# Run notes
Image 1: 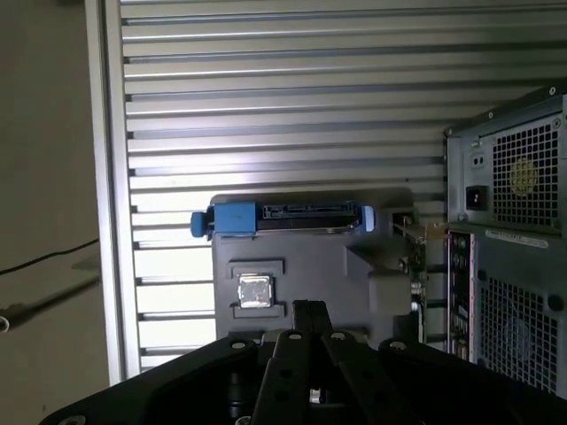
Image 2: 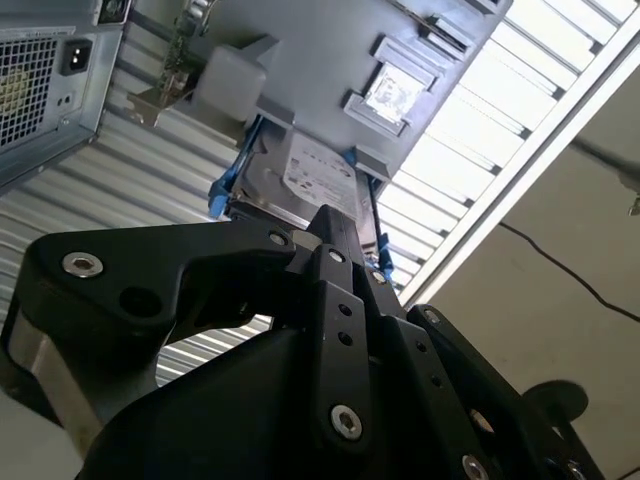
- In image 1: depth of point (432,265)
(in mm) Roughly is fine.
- 384 millimeters.
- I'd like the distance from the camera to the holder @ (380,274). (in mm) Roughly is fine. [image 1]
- 240 millimeters.
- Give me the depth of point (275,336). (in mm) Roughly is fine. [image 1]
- 125 millimeters.
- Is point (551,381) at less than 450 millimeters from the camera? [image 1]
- Yes.
